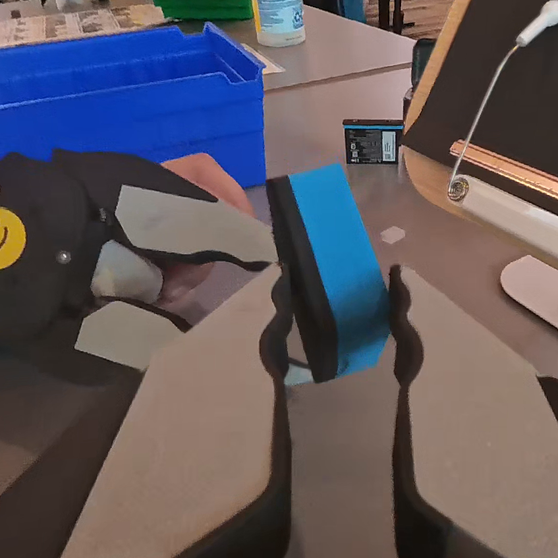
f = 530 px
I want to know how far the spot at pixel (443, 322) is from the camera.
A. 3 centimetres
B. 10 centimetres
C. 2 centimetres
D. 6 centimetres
B
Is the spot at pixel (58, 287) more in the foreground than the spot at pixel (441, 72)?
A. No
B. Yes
B
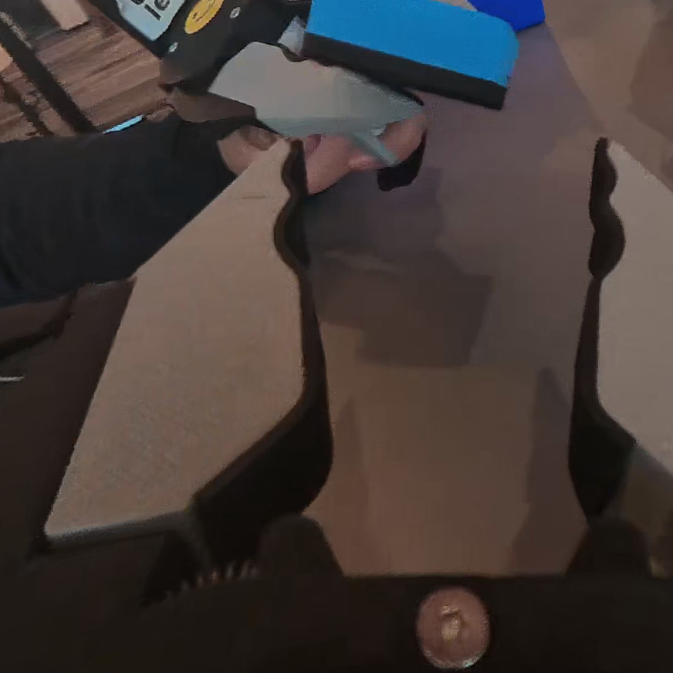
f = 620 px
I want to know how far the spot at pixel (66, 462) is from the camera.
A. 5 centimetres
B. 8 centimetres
B
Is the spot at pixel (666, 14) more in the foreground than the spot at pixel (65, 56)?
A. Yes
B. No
A
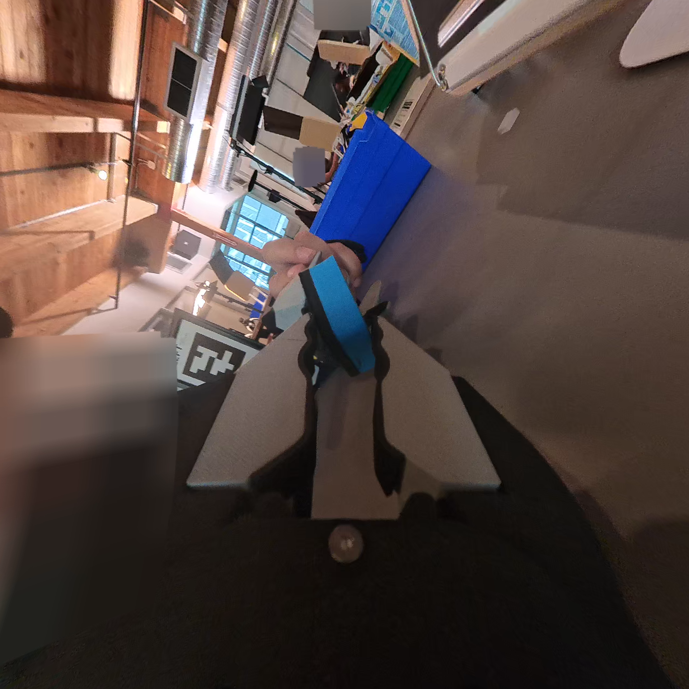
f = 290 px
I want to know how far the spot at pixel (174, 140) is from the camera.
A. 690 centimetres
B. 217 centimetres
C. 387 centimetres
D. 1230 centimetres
C
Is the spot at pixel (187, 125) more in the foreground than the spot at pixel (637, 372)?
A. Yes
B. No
B
